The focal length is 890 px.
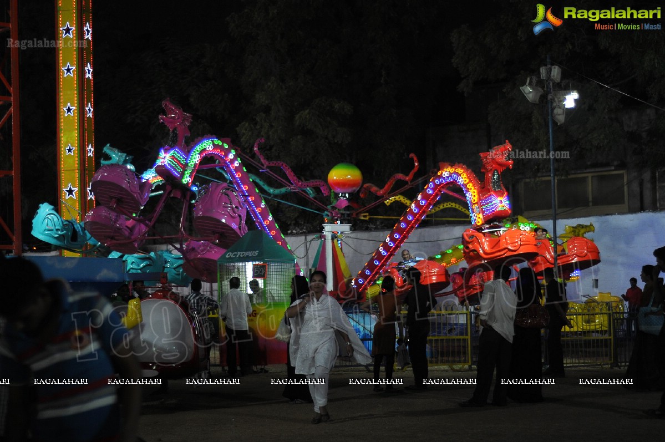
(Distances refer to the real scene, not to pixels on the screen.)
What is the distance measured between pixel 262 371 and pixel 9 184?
18.9 meters

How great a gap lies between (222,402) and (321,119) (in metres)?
16.5

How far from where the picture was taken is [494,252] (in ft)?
54.6

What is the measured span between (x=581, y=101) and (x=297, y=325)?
16.6m

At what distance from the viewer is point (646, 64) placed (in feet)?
75.8

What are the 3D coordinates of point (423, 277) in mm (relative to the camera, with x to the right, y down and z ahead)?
(1849, 1150, 18047)

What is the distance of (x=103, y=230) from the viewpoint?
63.4 feet

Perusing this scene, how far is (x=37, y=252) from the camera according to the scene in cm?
3023

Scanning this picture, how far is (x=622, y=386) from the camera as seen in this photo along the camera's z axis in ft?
41.5

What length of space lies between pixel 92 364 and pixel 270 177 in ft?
87.2

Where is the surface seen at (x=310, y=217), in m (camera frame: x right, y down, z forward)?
(-0.73, -0.13, 30.05)

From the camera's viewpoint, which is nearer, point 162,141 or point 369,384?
point 369,384

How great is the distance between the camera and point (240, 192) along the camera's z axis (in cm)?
1962

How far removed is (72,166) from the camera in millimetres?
22688

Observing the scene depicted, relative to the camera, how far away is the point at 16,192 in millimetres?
20391

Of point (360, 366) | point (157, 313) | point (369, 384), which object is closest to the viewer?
point (157, 313)

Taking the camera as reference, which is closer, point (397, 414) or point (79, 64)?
point (397, 414)

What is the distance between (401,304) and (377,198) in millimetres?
11309

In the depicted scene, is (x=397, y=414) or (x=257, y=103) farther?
(x=257, y=103)

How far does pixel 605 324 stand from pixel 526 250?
191 cm

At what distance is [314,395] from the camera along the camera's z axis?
9.71m

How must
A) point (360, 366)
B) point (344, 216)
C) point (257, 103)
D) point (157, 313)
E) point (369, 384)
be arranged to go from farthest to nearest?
point (257, 103) > point (344, 216) > point (360, 366) > point (369, 384) > point (157, 313)

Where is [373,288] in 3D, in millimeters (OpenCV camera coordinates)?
(901, 1473, 19484)
